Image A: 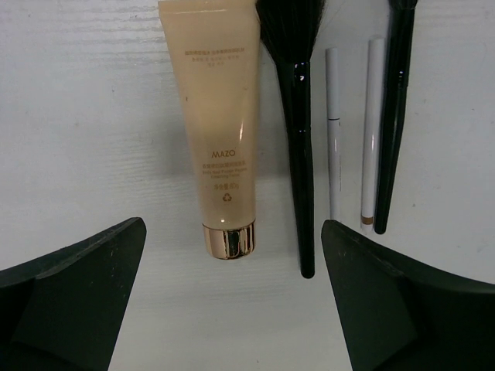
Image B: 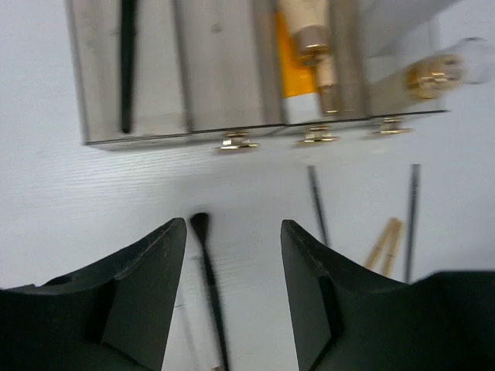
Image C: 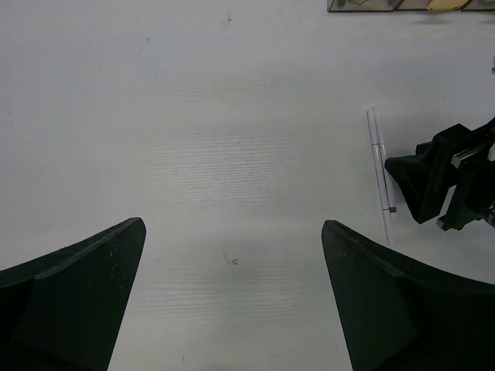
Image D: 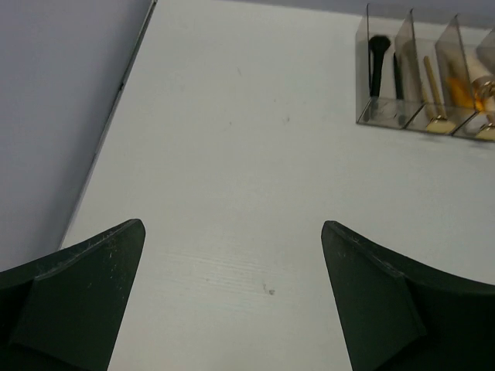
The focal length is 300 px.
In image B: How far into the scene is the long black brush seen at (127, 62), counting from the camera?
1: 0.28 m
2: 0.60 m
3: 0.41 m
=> 1
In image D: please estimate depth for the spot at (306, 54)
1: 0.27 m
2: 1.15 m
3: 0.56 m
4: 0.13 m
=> 3
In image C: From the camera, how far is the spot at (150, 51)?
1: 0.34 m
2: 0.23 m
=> 1
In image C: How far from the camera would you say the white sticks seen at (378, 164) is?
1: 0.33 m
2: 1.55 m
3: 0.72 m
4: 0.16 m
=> 1
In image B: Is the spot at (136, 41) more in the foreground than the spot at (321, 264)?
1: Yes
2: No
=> 2
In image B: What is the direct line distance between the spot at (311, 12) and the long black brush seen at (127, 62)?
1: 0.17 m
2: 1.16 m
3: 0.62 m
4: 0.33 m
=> 1
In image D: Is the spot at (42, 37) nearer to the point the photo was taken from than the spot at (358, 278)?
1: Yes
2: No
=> 2
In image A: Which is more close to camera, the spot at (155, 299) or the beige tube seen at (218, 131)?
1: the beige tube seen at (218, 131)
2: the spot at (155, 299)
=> 1
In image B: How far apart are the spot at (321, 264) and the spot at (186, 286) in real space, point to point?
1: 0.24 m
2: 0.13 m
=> 1
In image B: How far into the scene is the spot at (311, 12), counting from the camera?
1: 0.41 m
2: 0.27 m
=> 2
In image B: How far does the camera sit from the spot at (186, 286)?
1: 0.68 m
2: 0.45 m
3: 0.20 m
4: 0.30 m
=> 4
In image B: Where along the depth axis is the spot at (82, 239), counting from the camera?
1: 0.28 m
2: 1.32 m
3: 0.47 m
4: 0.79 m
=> 1
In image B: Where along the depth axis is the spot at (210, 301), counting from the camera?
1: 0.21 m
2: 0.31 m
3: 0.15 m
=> 2
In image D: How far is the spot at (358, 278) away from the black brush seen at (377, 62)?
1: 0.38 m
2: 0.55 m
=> 2
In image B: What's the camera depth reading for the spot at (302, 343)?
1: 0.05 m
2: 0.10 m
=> 2
